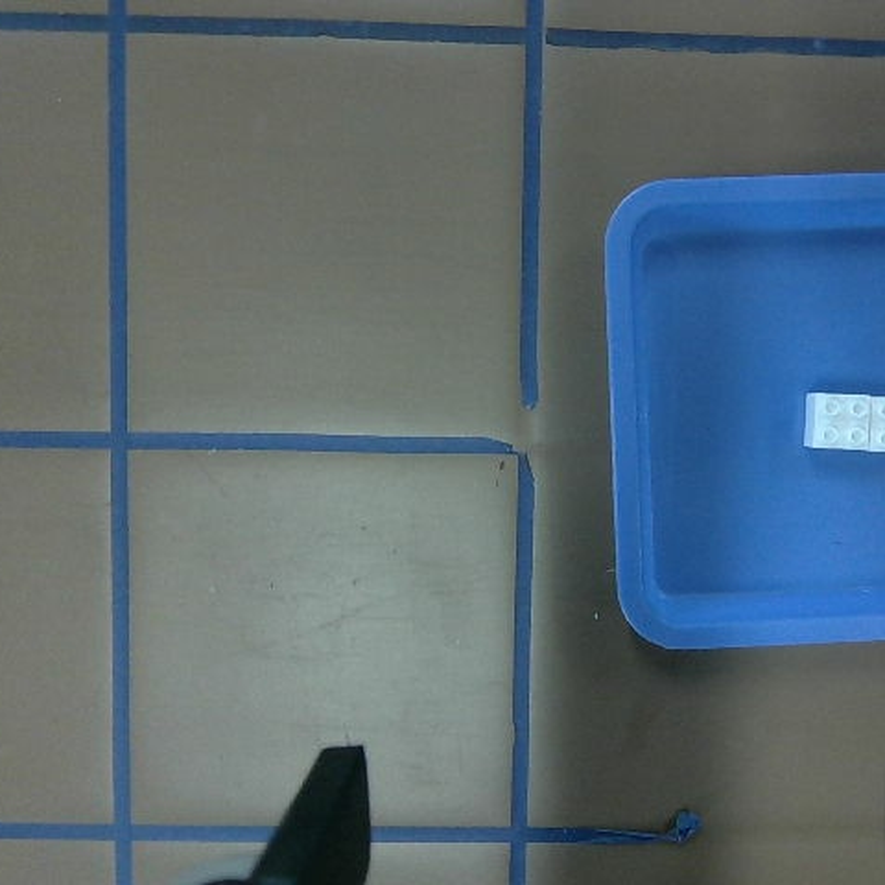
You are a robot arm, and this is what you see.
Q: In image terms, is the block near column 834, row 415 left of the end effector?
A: no
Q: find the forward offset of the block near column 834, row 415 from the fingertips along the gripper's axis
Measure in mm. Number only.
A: 346
